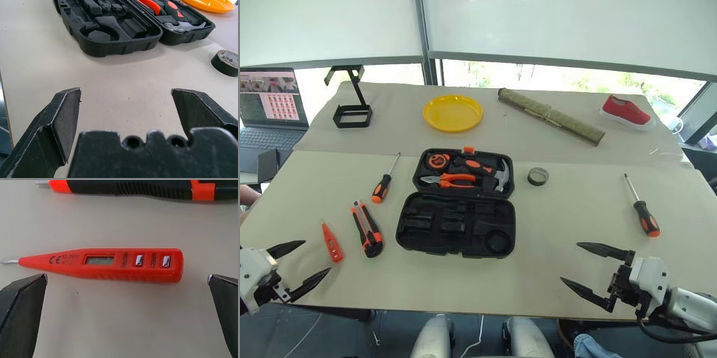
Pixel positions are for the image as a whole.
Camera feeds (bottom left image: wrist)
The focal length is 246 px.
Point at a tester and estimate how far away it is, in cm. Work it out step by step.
Pixel: (103, 264)
Edges: (91, 249), (91, 278)
Apparent size = 278 − 249 = 29 px
True size ≈ 1.6 cm
Depth = focal length × true size / apparent size = 246 × 1.6 / 29 = 13.6 cm
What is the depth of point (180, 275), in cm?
11.8
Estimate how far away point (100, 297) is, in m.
0.130
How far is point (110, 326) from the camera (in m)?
0.122
